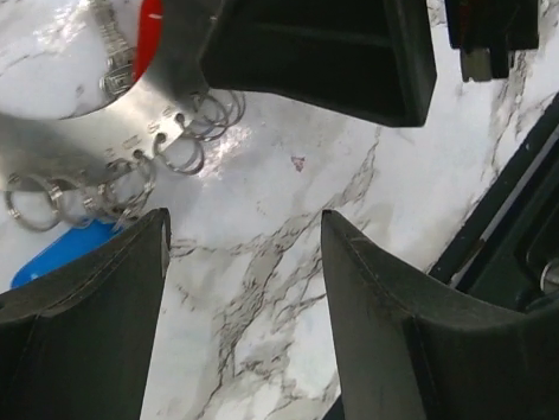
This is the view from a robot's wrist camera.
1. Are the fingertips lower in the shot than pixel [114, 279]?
no
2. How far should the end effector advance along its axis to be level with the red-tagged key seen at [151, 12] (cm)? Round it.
9
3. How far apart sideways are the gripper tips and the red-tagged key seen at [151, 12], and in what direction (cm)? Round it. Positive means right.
-4
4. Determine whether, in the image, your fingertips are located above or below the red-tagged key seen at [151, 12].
below
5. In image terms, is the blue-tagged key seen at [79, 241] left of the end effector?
yes
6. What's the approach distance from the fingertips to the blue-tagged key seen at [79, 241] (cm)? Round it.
1
